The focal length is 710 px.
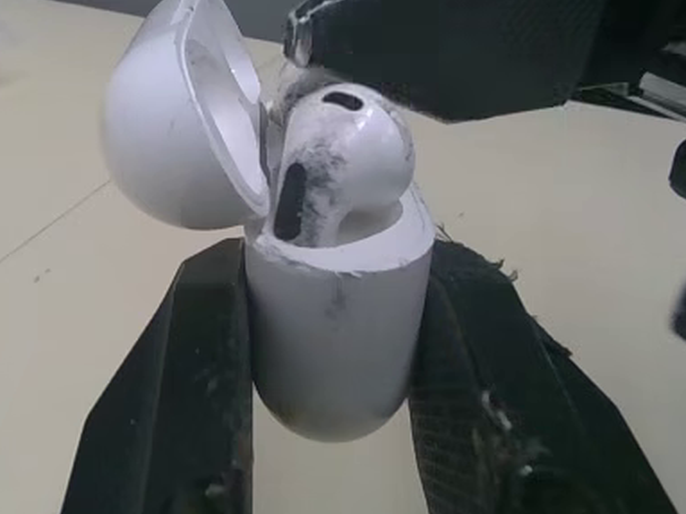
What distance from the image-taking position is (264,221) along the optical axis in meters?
0.071

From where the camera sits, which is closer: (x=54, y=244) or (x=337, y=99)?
(x=337, y=99)

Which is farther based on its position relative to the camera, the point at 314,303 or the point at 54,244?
the point at 54,244

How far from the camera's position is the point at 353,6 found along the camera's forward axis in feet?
0.253

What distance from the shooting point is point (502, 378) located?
0.066 meters

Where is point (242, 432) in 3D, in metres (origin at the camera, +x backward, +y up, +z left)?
(-0.061, -0.015, 0.009)

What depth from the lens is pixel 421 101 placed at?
0.295ft

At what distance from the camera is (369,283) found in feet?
0.227

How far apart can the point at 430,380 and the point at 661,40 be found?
0.245 feet

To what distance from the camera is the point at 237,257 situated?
0.080 m

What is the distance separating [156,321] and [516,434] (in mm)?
36

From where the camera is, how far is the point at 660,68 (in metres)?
0.117

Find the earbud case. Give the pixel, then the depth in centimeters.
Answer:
(335, 342), 7.3 centimeters

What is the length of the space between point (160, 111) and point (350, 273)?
0.024 metres

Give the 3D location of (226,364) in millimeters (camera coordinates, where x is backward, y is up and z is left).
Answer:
(-65, -10, 11)

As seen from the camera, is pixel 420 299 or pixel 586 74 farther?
pixel 586 74

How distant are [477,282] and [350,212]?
0.017 metres

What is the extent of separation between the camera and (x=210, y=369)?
6.4cm
